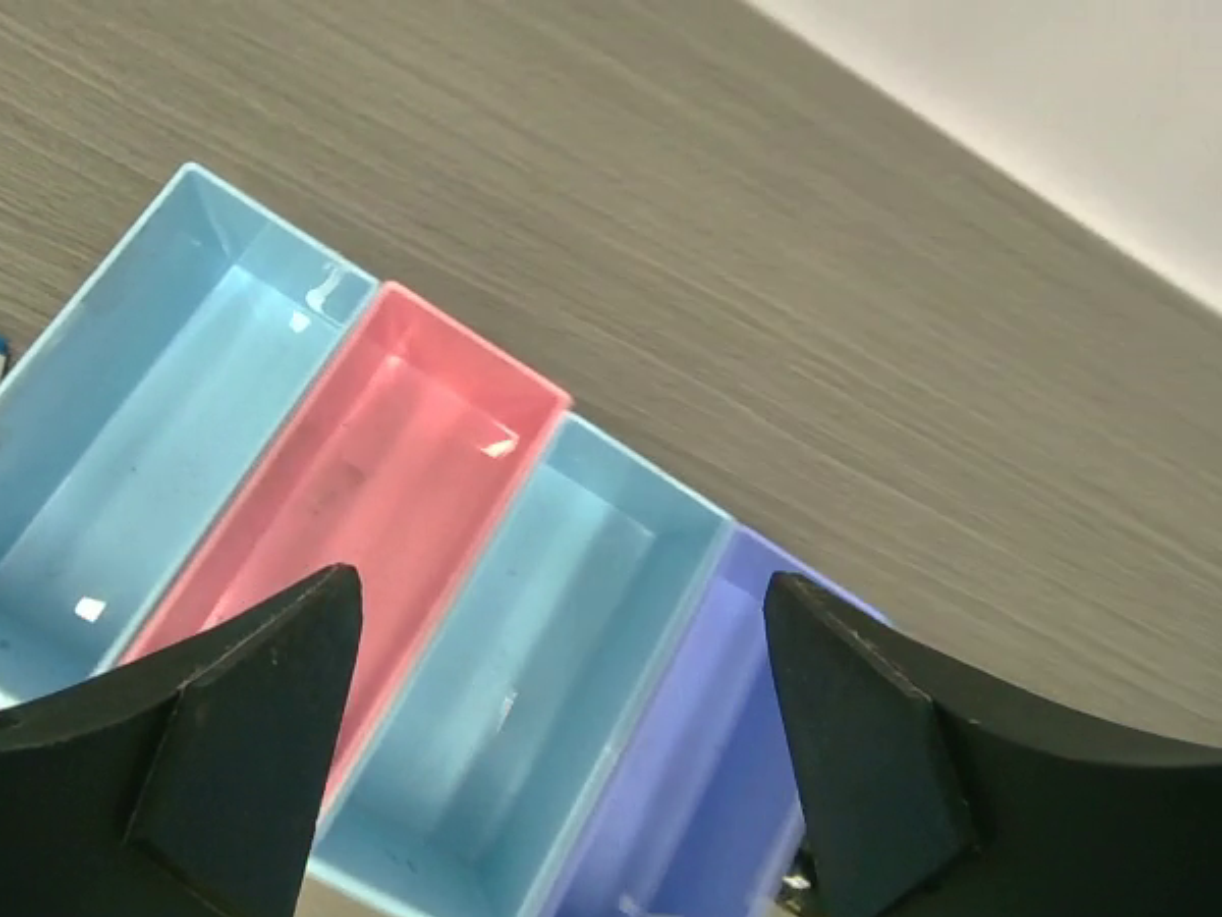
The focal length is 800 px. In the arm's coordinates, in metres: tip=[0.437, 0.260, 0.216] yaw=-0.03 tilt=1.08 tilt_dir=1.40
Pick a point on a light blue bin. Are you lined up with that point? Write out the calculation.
Light blue bin: pixel (88, 477)
Going straight down, the gripper lands at: (451, 611)
Gap right in the picture ≈ -0.139 m
Gap up in the picture ≈ 0.048 m
Picture right, in the arm's axes = (cos(yaw), sin(yaw)) = (cos(-0.03), sin(-0.03)) = (1.000, -0.030)
Picture up, in the arm's axes = (-sin(yaw), cos(yaw)) = (0.030, 1.000)
Move = gap right · picture right + gap up · picture up = -0.139 · (1.000, -0.030) + 0.048 · (0.030, 1.000) = (-0.138, 0.052) m
Target = tip + move = (0.437, 0.260) + (-0.138, 0.052) = (0.299, 0.312) m
Distance to move = √((-0.138)² + 0.052²) = 0.147 m
Lined up (within 0.02 m)? 0.147 ≥ 0.02, so no
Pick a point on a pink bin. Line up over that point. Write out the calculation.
Pink bin: pixel (396, 467)
Going straight down, the gripper lands at: (451, 611)
Gap right in the picture ≈ -0.025 m
Gap up in the picture ≈ 0.058 m
Picture right, in the arm's axes = (cos(yaw), sin(yaw)) = (cos(-0.03), sin(-0.03)) = (1.000, -0.030)
Picture up, in the arm's axes = (-sin(yaw), cos(yaw)) = (0.030, 1.000)
Move = gap right · picture right + gap up · picture up = -0.025 · (1.000, -0.030) + 0.058 · (0.030, 1.000) = (-0.023, 0.059) m
Target = tip + move = (0.437, 0.260) + (-0.023, 0.059) = (0.414, 0.319) m
Distance to move = √((-0.023)² + 0.059²) = 0.063 m
Already lined up (within 0.02 m)? 0.063 ≥ 0.02, so no
